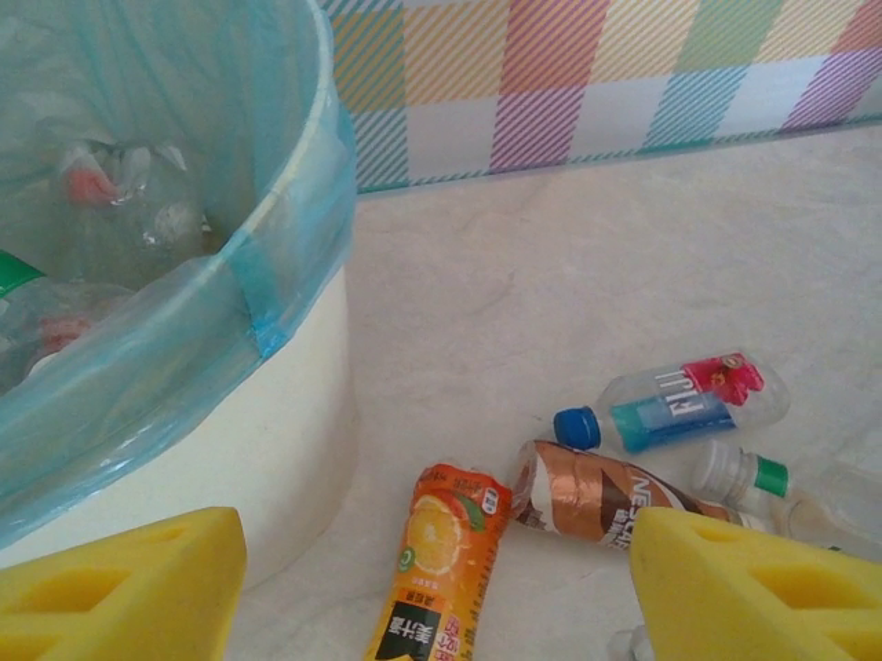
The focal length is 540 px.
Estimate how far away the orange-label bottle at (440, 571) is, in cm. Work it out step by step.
True size ≈ 5.5 cm
Endpoints: (397, 559), (487, 584)
Size in the image = √((487 − 397)² + (584 − 559)²) = 93 px
Distance from the camera = focal length × true size ÷ size in the image = 540 × 5.5 ÷ 93 = 31.9 cm
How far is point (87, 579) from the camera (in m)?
0.070
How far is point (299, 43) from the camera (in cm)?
18.0
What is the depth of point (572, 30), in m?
0.463
